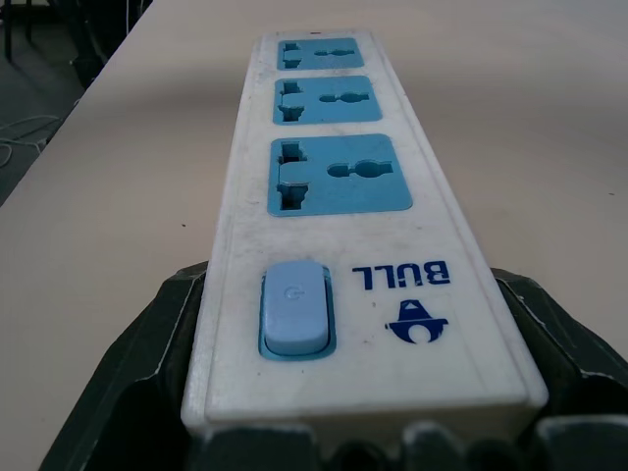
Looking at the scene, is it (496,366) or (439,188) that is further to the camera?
(439,188)

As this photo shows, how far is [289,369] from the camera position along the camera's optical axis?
6.2 centimetres

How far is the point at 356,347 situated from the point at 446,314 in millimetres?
17

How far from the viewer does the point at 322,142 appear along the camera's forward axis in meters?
0.103

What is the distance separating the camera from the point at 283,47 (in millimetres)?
153

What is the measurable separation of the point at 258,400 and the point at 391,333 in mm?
24

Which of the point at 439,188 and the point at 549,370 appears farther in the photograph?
the point at 439,188

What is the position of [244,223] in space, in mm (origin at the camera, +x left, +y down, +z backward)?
(14, -3, -83)

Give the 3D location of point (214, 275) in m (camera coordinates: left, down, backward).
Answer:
(0.018, 0.008, -0.074)

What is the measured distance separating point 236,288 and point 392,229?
0.033 metres

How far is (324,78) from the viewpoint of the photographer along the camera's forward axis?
131 millimetres

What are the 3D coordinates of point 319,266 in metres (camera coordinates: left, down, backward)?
(-0.002, 0.006, -0.069)

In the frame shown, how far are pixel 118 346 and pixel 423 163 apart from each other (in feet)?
0.257

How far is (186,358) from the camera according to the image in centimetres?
6.5

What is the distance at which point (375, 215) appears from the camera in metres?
0.083

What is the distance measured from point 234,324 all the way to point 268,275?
0.010m

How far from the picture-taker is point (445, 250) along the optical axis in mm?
75

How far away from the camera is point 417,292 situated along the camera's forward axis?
0.225 ft

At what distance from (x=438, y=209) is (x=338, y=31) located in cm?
11.6

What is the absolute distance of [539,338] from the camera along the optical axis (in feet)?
0.213
